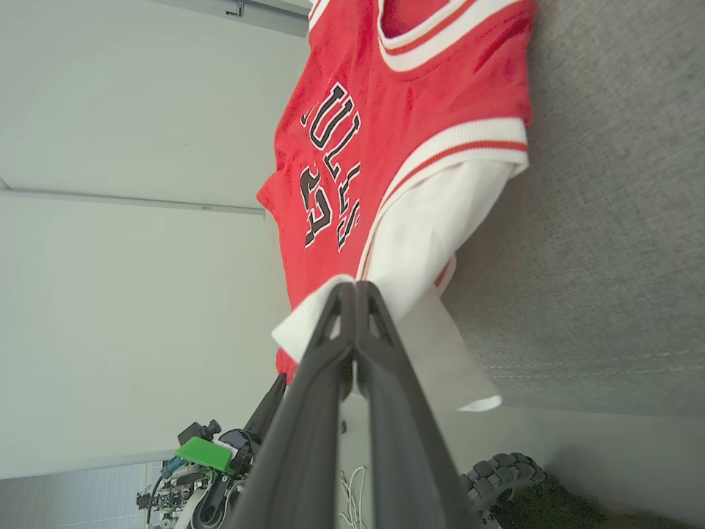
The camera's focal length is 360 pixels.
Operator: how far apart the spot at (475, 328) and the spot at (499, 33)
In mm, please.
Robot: 134 millimeters.
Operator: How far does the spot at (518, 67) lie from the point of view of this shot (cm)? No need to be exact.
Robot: 13 centimeters.
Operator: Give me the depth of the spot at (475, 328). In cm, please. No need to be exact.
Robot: 19 centimeters.
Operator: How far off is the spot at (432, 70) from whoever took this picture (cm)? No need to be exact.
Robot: 16 centimeters.
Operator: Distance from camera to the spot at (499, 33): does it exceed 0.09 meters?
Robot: Yes.
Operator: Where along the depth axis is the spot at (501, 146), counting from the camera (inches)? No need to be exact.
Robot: 5 inches.
